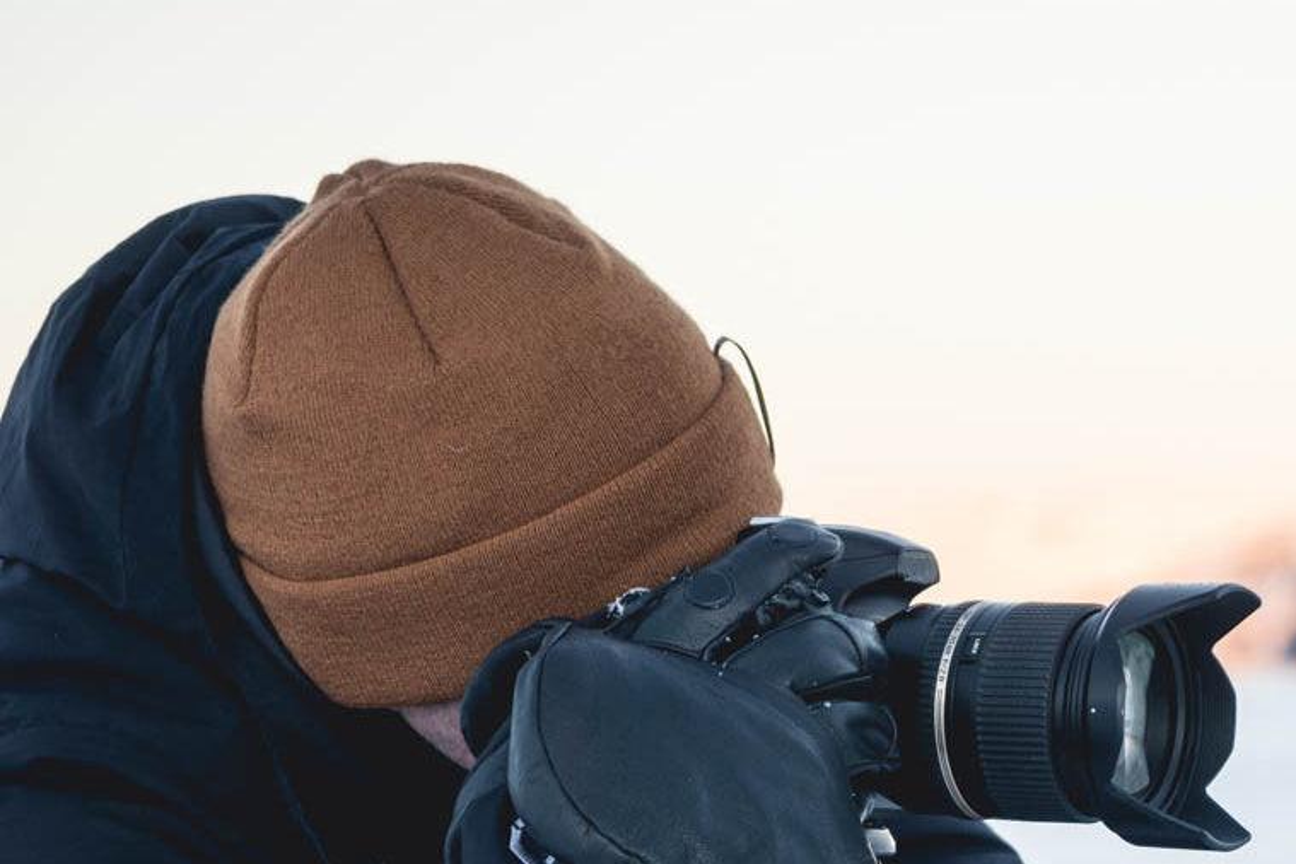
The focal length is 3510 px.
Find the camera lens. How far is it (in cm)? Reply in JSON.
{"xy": [1050, 700], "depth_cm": 134.8}
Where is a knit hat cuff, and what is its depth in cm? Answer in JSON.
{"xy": [525, 566], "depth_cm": 139.9}
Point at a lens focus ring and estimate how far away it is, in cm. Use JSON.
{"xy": [1018, 709], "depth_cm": 134.7}
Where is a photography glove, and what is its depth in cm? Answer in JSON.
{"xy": [678, 791], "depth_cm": 124.0}
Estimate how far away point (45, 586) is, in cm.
142.9
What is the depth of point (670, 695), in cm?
125.0
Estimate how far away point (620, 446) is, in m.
1.413
